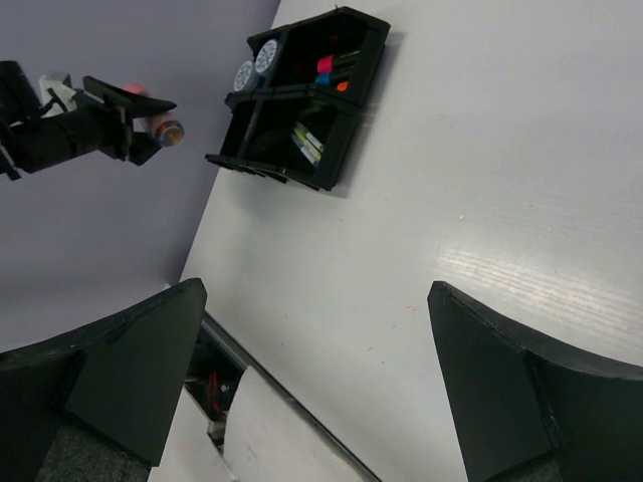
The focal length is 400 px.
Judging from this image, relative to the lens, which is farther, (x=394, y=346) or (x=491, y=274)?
(x=394, y=346)

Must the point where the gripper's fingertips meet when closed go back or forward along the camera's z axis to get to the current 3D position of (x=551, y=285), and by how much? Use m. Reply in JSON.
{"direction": "forward", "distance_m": 0.178}

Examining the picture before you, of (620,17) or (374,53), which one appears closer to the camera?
(620,17)

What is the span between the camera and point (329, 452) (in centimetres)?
44.4

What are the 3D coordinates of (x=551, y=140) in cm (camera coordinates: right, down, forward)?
(20.2, -9.0, 35.7)

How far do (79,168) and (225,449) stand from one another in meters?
0.571

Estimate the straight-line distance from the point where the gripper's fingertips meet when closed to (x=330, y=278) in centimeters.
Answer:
37.5

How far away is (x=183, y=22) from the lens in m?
0.795

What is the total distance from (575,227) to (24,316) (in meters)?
0.898

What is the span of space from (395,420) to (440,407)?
56 millimetres

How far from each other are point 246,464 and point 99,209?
1.820 ft

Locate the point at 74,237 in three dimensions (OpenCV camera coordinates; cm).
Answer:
(-49.6, -0.2, 75.9)

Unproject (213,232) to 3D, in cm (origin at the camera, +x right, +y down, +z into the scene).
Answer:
(-23.7, -1.2, 80.1)

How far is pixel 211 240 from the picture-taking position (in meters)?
0.801

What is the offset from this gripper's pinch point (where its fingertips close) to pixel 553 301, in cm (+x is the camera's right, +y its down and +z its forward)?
(19.0, 3.3, 17.3)

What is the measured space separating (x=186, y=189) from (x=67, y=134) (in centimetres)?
38.6

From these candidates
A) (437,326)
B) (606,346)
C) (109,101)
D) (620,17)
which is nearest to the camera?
(437,326)

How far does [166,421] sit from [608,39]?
0.436 m

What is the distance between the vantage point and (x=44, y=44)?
0.670m

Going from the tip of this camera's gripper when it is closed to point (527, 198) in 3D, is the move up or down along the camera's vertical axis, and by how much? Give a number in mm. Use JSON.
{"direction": "up", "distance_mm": 56}

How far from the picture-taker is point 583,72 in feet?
1.153

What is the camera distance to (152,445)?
109 millimetres

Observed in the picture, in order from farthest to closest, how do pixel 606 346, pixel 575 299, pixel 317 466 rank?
pixel 317 466
pixel 575 299
pixel 606 346

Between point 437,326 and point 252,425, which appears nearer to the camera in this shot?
point 437,326

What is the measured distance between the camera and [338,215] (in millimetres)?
542

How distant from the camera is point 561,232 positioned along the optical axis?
33.1cm

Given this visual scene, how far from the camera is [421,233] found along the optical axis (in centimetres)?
43.5
